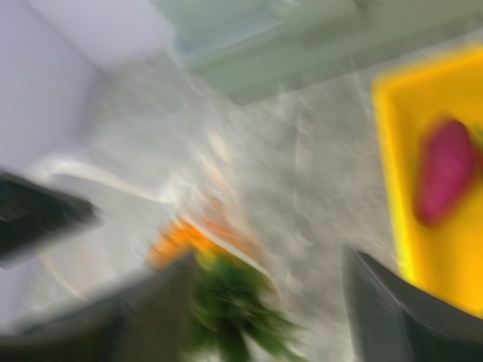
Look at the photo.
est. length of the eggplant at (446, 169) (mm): 99
